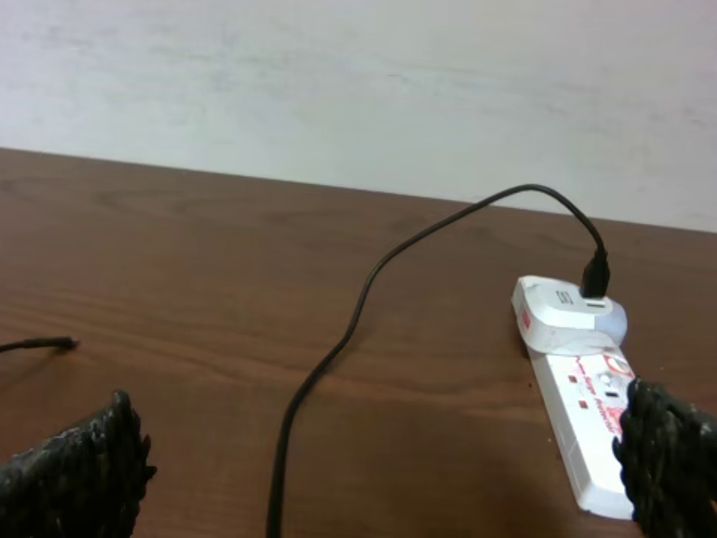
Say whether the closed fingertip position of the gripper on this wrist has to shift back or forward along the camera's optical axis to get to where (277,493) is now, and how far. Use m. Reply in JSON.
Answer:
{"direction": "forward", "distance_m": 0.165}

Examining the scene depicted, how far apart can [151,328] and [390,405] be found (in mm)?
190

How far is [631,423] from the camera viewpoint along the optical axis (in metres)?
0.086

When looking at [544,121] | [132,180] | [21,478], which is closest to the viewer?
[21,478]

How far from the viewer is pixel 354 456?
285 mm

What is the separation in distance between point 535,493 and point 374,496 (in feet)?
0.302

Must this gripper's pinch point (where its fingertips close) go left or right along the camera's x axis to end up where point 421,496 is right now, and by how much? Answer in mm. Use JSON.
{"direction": "right", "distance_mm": 33}

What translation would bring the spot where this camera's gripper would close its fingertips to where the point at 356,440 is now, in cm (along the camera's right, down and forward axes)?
(-0.4, 6.9, 19.9)

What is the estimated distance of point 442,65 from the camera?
1.759 feet

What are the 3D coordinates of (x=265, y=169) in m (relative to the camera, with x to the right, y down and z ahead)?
(-0.119, -0.127, 0.623)

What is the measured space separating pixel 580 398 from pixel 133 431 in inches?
11.42

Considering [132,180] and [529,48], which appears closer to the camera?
[529,48]

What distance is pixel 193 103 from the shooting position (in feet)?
1.924

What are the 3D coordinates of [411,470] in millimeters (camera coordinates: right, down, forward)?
(31, 116, 279)

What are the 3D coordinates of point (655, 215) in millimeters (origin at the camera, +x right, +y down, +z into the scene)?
(380, -68, 606)

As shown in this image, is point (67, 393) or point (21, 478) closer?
point (21, 478)

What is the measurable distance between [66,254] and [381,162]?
1.163 ft

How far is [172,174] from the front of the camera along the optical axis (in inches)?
24.35

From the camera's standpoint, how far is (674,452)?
0.240 feet

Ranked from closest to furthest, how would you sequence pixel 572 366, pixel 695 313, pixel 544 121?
pixel 572 366 → pixel 695 313 → pixel 544 121

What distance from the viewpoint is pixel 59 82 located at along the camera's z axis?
0.589 metres

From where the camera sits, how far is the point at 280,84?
1.851ft

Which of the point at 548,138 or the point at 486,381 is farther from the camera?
the point at 548,138

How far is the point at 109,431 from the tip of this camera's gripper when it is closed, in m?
0.048

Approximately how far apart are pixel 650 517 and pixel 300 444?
0.766ft

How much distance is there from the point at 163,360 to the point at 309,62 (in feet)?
1.220

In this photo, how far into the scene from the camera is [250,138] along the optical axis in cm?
60.2
